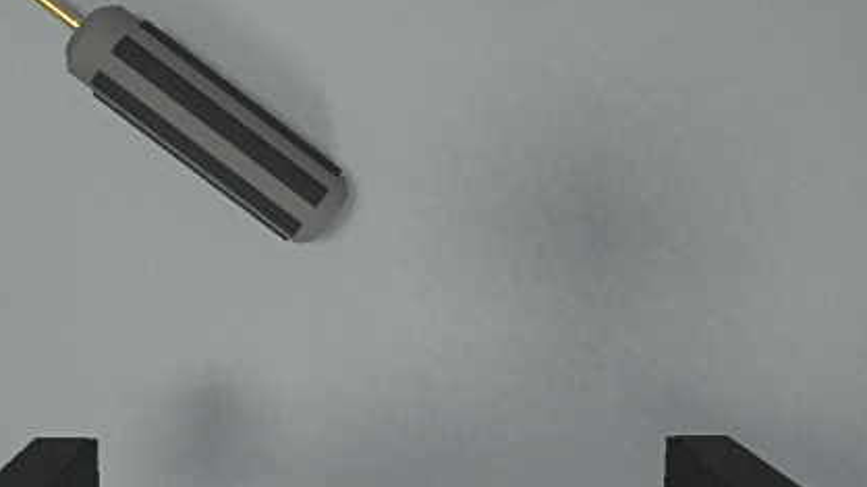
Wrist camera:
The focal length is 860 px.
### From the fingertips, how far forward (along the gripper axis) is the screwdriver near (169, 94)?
2.0 inches.

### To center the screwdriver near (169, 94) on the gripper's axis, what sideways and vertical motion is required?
Left 1.8 inches, up 2.7 inches.

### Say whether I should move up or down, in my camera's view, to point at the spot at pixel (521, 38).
Up.

